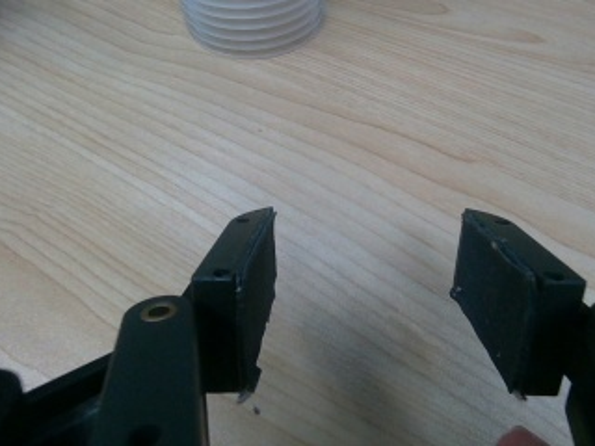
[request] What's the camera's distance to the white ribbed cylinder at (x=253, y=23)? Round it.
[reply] 0.18m.
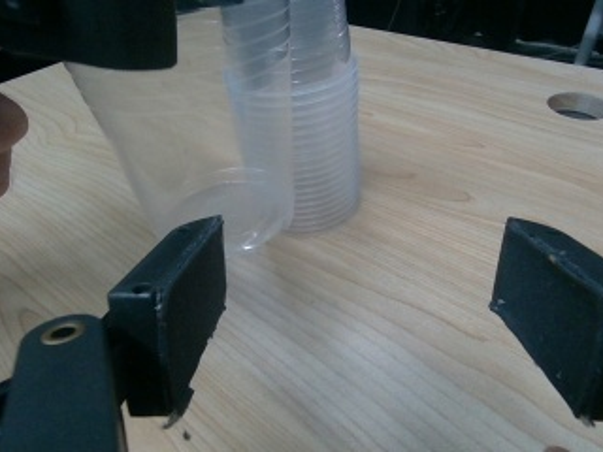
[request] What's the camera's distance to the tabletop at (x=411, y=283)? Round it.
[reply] 0.22m.
